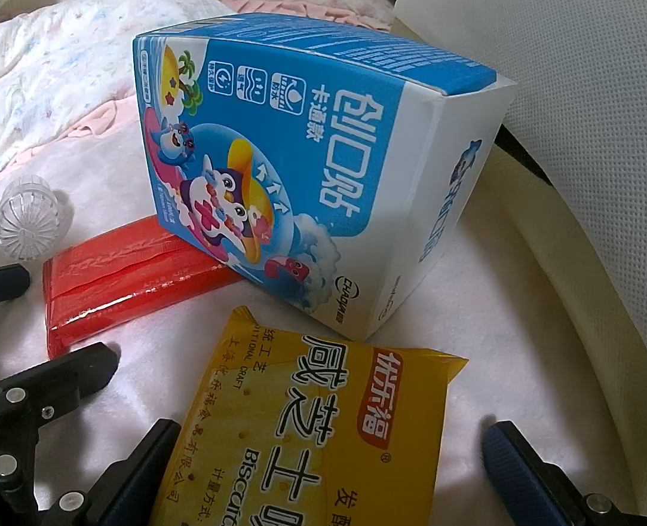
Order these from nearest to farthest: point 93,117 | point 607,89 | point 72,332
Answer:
1. point 607,89
2. point 72,332
3. point 93,117

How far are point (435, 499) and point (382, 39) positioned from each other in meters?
0.130

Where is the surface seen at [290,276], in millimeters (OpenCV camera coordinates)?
(-10, 4, 115)

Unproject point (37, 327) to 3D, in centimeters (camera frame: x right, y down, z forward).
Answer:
(-13.0, 2.3, 12.9)

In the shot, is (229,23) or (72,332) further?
(72,332)

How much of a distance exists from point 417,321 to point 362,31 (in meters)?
0.100

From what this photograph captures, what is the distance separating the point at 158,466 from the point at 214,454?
0.017m

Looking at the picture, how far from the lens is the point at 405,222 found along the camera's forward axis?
0.080 metres

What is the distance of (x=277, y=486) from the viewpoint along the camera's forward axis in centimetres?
7.3

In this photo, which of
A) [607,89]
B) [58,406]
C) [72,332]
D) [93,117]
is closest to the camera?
[607,89]

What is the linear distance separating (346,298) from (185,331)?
0.204ft

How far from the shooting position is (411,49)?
0.086 meters

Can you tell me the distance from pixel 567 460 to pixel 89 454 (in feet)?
0.516

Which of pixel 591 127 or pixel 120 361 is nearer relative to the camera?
pixel 591 127

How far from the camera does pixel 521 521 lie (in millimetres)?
65

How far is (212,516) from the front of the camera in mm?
68

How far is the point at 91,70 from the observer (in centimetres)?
27.3

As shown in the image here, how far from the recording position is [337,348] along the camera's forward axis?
9.8 cm

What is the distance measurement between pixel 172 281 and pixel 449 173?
102 millimetres

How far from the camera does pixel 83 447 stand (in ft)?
0.307

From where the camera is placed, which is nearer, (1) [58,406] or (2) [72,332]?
(1) [58,406]

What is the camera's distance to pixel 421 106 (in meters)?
0.061

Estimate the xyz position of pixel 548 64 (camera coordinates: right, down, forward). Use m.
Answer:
(0.066, -0.064, 0.085)
